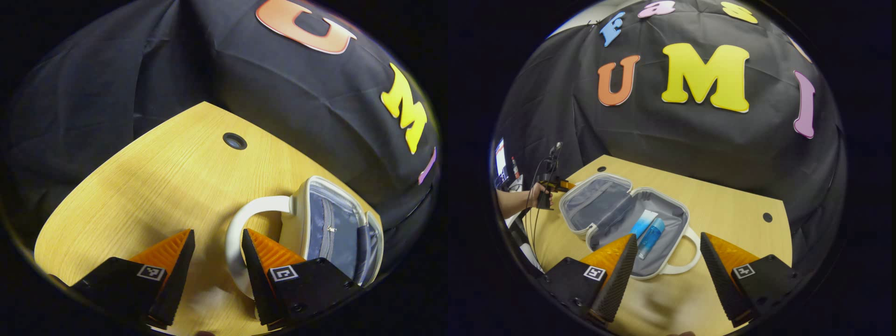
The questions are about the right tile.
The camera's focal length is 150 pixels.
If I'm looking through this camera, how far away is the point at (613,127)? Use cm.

around 86.5cm

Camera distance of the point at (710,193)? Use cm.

around 60.4cm

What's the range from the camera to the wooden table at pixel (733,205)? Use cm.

around 53.1cm

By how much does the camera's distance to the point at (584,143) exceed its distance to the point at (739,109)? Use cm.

around 51.8cm

